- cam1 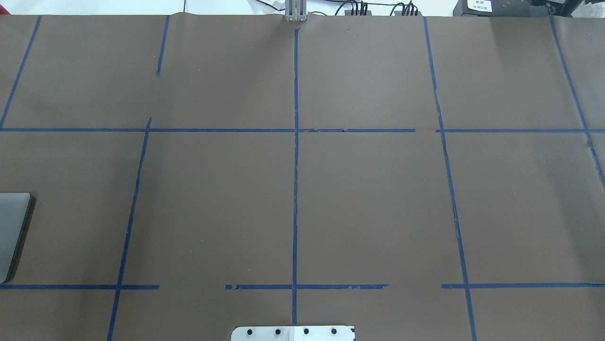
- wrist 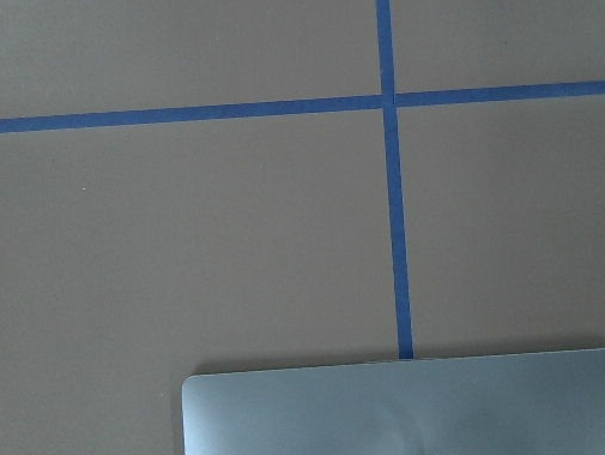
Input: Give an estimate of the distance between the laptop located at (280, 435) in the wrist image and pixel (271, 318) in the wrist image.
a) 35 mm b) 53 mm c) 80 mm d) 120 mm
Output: c) 80 mm
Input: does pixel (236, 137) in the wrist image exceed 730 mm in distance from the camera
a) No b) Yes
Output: a) No
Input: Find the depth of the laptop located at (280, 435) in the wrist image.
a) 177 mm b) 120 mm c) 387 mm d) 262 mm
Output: c) 387 mm
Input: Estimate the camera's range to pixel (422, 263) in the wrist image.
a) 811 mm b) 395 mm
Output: b) 395 mm
